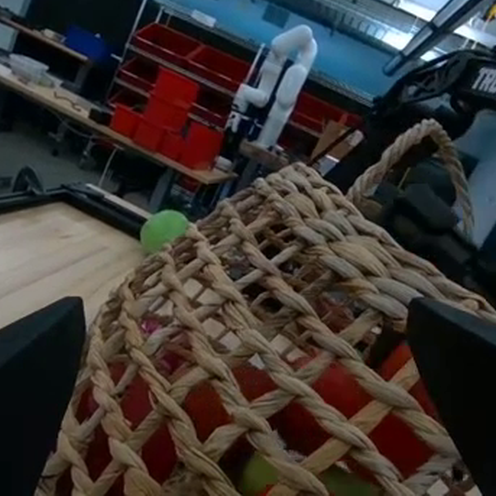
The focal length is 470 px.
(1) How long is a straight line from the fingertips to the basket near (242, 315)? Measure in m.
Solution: 0.058 m
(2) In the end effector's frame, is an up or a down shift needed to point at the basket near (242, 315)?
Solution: down
